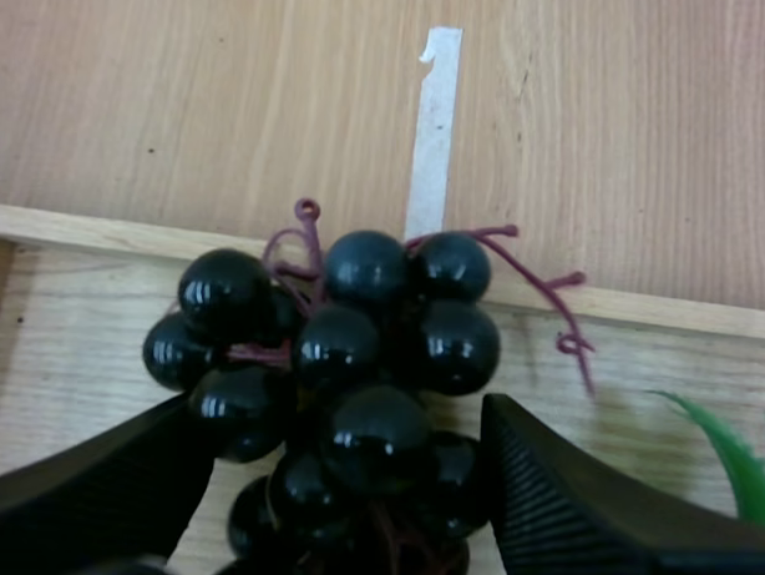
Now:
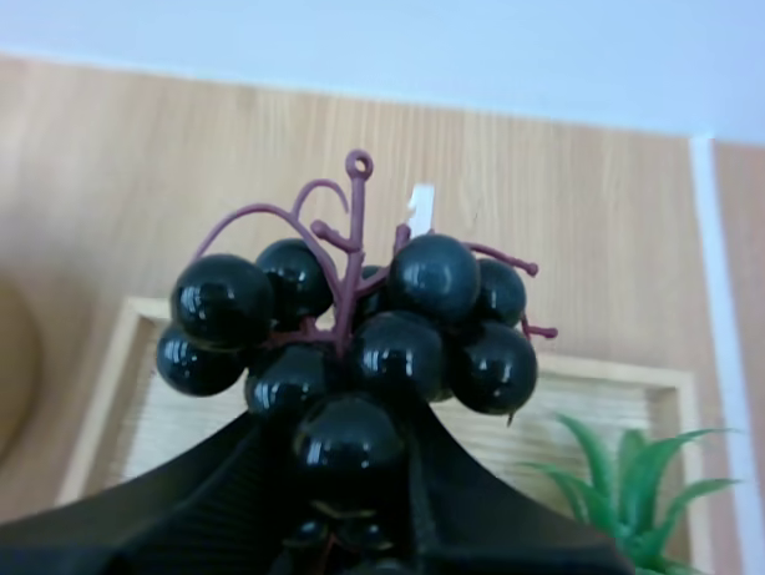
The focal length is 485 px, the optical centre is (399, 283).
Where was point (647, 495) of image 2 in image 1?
out of view
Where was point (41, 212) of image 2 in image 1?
out of view
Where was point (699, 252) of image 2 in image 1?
out of view
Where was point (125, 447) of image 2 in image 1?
out of view
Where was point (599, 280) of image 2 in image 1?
[714, 177]
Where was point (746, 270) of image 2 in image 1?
out of view
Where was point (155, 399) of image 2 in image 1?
[22, 362]
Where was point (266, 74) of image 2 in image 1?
out of view
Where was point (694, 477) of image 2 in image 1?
out of view
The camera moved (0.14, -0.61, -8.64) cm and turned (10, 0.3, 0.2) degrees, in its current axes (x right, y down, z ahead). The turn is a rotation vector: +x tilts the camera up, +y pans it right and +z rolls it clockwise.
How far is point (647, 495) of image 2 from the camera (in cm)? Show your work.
Same point in image 1: out of view, so can't triangulate
Depth by eye ≈ 16.2 cm
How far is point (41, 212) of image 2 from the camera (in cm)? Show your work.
Same point in image 1: out of view, so can't triangulate
Depth by eye ≈ 25.8 cm
